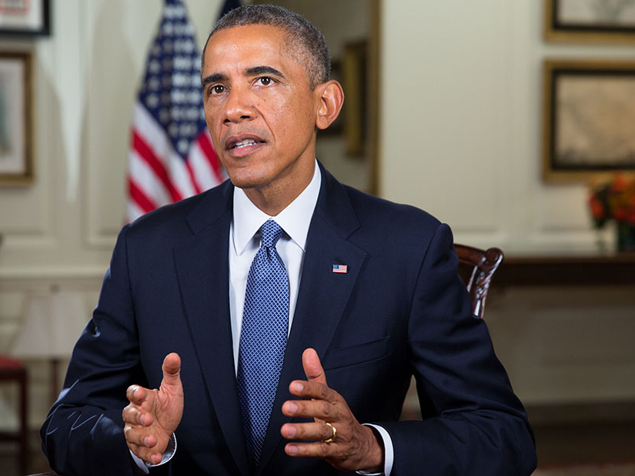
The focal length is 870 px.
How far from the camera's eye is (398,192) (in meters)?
4.81

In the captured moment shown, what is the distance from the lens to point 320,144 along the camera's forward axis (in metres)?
4.96

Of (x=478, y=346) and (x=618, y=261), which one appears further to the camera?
(x=618, y=261)

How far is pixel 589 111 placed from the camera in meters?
5.00

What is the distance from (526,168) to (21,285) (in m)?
2.84

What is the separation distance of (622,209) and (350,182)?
1.44 m

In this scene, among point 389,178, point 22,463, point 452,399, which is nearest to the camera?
point 452,399

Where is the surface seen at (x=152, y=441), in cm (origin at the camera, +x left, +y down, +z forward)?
(23, 28, 120)

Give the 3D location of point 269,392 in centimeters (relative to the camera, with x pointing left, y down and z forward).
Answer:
(8, 26, 148)

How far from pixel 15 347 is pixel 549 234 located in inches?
118

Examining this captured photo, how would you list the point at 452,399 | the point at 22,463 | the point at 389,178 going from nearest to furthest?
the point at 452,399 → the point at 22,463 → the point at 389,178

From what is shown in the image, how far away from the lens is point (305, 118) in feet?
4.99

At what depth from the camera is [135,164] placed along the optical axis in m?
4.16

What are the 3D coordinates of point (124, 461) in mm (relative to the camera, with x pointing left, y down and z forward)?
(300, 348, 1336)

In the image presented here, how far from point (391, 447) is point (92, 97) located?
3.51 meters

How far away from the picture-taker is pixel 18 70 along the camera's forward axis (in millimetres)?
4327

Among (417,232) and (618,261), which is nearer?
(417,232)

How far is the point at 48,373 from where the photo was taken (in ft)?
14.7

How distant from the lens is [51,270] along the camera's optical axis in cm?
441

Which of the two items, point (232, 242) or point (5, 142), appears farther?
point (5, 142)

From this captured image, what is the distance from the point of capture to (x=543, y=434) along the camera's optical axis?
4.78 meters

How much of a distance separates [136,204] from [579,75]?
261 centimetres

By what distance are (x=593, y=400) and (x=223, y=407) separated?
4.16m
